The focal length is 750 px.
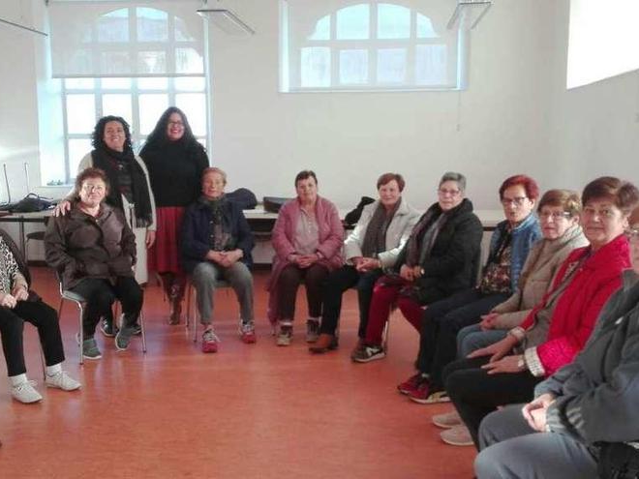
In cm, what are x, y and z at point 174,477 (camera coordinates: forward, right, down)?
(293, -57, 93)

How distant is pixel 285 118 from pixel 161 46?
1.53m

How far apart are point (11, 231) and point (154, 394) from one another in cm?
439

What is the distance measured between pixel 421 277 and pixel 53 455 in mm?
2108

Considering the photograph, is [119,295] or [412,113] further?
[412,113]

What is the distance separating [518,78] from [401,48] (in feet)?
3.90

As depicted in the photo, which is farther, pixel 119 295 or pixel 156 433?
pixel 119 295

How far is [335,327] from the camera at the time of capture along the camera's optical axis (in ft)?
15.5

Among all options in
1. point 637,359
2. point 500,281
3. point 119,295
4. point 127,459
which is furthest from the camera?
point 119,295

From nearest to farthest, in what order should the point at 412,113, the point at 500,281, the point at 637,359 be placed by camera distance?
the point at 637,359 < the point at 500,281 < the point at 412,113

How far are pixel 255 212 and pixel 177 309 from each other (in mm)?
1757

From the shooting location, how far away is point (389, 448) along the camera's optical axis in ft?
10.5

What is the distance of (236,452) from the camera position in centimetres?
317

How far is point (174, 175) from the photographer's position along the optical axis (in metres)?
5.14

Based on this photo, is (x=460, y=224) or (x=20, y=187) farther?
(x=20, y=187)

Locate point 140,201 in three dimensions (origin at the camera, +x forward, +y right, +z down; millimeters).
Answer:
(4972, -1191, -252)

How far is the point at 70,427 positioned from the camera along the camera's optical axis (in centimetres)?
345

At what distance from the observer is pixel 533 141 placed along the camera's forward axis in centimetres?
738

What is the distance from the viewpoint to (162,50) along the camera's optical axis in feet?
25.5

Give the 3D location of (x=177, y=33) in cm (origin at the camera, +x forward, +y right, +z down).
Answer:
(772, -147, -213)

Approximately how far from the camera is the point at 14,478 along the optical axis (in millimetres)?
2907

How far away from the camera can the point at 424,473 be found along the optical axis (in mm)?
2961

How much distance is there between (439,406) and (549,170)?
13.5 feet
